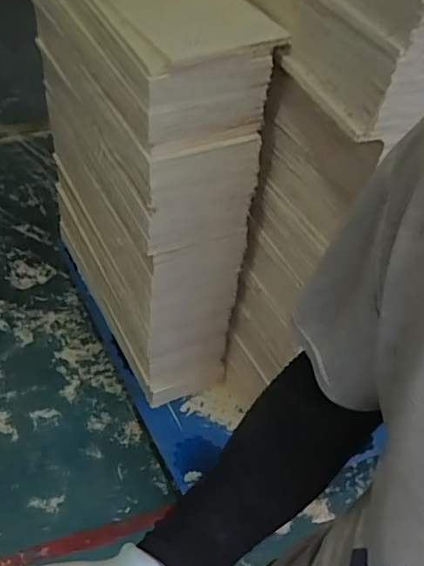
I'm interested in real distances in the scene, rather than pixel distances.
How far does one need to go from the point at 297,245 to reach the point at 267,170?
15.5 cm

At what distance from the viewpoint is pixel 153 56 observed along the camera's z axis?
1.008m

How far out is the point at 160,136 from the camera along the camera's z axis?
102.5cm

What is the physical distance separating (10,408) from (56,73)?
0.946 meters

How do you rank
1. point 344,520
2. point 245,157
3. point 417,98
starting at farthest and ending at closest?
point 245,157 → point 417,98 → point 344,520

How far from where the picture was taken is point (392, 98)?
2.833ft

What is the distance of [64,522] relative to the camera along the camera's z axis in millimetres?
1366

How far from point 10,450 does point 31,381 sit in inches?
9.73

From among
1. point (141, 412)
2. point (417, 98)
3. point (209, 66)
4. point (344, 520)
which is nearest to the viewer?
point (344, 520)

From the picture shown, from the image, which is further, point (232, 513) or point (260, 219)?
point (260, 219)

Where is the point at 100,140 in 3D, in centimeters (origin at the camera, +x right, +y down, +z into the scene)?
(-24.9, -29.0, 125.8)

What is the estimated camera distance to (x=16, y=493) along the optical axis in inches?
56.18

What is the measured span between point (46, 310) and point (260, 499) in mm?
1663

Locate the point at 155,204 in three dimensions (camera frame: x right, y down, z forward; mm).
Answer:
(-114, -135, 1087)

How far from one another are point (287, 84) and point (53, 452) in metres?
1.099

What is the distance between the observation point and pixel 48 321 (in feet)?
6.243

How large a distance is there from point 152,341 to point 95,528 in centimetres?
54.2

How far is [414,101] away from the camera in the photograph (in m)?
0.882

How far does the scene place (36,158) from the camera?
8.559ft

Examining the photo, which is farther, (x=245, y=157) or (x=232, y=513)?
(x=245, y=157)

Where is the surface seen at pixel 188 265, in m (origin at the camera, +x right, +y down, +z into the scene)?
(-0.058, -0.026, 1.219)

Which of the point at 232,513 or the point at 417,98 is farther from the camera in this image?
the point at 417,98

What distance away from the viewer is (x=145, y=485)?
1477 mm
